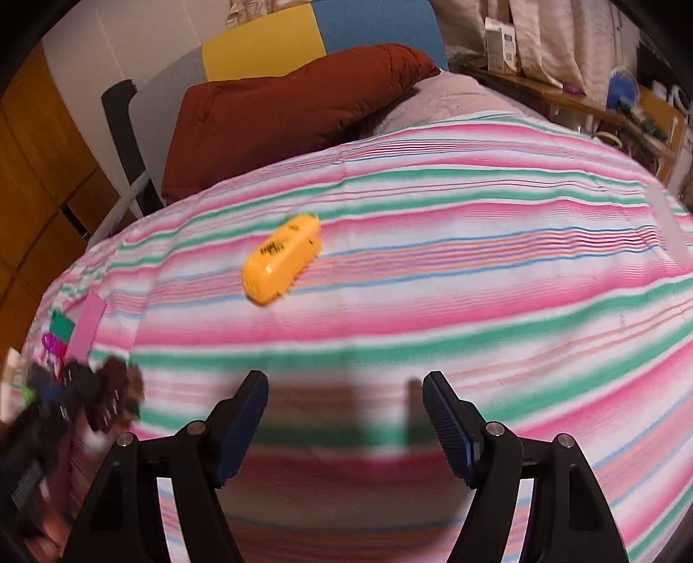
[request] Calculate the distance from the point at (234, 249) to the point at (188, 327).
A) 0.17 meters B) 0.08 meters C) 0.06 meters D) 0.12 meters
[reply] B
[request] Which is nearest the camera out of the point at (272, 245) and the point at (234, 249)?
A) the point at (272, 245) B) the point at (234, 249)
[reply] A
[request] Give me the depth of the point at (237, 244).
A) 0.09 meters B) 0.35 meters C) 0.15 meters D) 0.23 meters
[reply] D
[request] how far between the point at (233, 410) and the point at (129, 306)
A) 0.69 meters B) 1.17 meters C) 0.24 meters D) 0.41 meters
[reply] C
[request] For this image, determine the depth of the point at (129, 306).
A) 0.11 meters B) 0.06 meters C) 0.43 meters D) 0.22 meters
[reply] D
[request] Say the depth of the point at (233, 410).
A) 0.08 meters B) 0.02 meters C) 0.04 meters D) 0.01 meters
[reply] A
